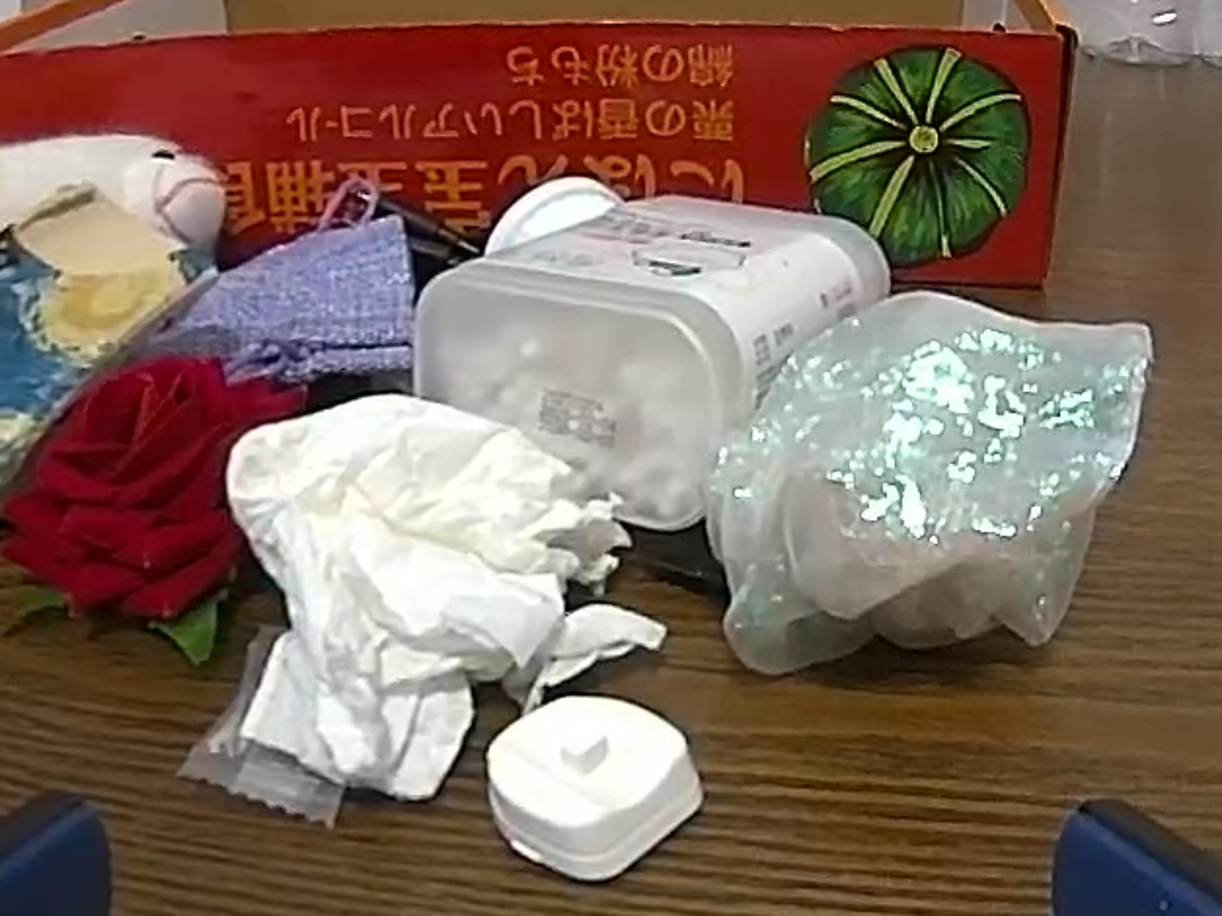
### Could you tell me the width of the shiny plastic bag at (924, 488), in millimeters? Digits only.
57

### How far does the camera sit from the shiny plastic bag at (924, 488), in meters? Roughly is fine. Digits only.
0.20

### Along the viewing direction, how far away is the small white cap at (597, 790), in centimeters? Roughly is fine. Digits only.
19

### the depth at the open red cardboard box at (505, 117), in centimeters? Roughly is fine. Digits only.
37

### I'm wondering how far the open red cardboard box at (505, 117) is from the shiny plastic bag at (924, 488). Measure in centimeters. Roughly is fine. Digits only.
21

